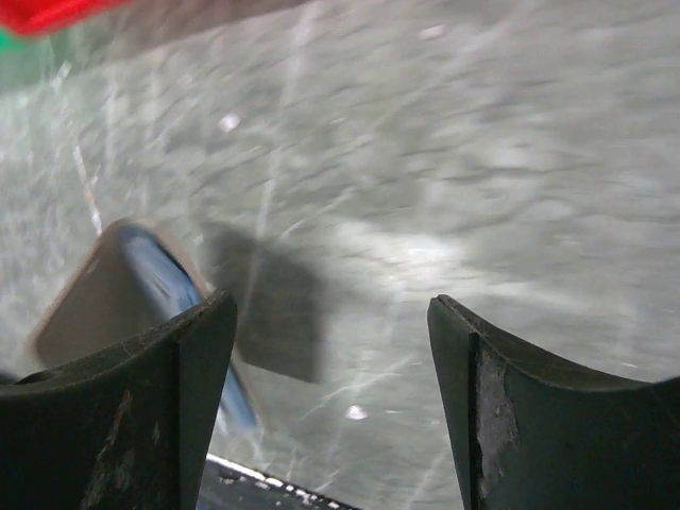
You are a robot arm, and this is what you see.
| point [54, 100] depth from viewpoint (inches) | 9.4 |
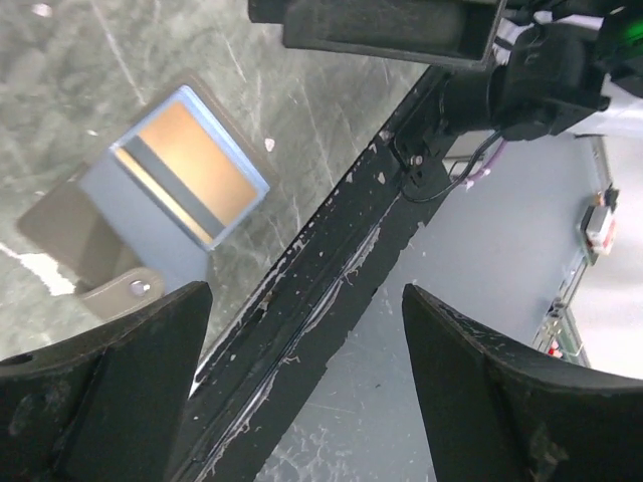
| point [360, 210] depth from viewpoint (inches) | 15.1 |
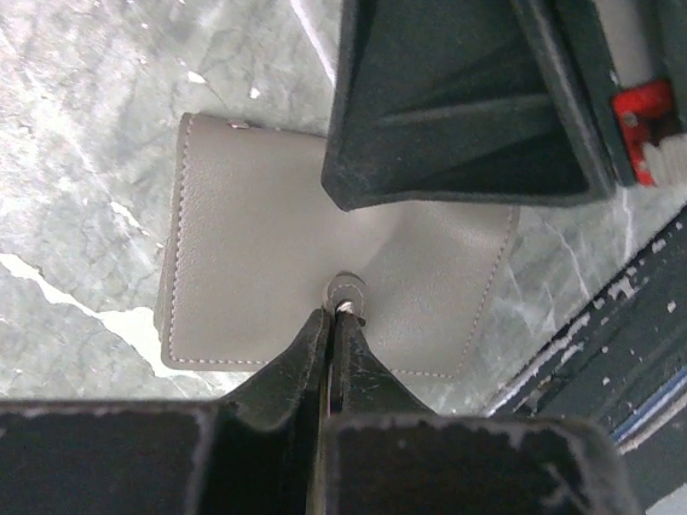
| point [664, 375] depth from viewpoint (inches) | 8.0 |
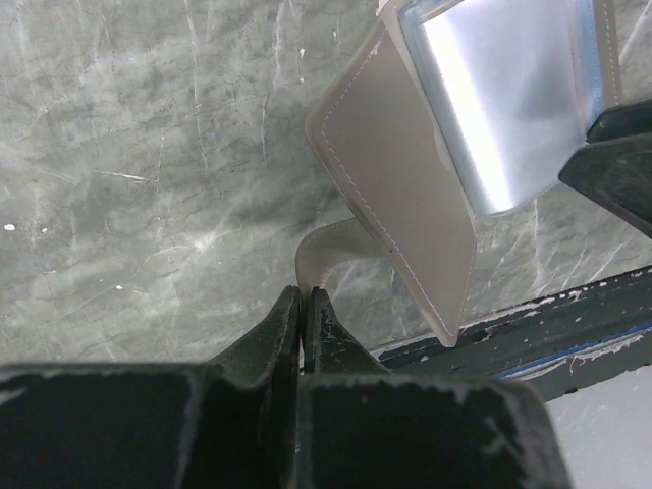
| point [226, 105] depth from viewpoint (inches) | 5.7 |
